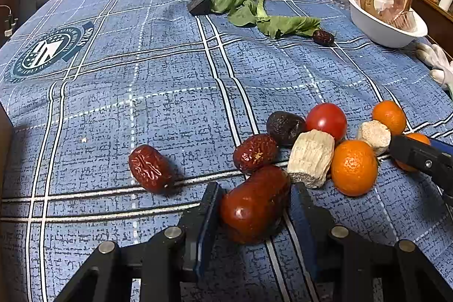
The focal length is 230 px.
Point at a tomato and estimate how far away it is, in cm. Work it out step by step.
Position in the image: (326, 120)
Opposite edges: (308, 112), (347, 128)
Size in the image = √((347 - 308)² + (128 - 112)²) = 42 px
Actual size ≈ 2.9 cm
Distance = focal length × actual size / size in the image = 230 × 2.9 / 42 = 15.9 cm
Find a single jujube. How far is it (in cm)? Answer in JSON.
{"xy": [323, 37], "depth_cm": 25.5}
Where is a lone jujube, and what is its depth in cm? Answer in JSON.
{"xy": [150, 169], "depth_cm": 11.3}
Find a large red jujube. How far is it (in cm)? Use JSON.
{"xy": [256, 206], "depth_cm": 10.1}
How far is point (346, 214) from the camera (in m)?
0.13
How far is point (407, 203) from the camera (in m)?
0.14
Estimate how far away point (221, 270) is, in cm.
10.0
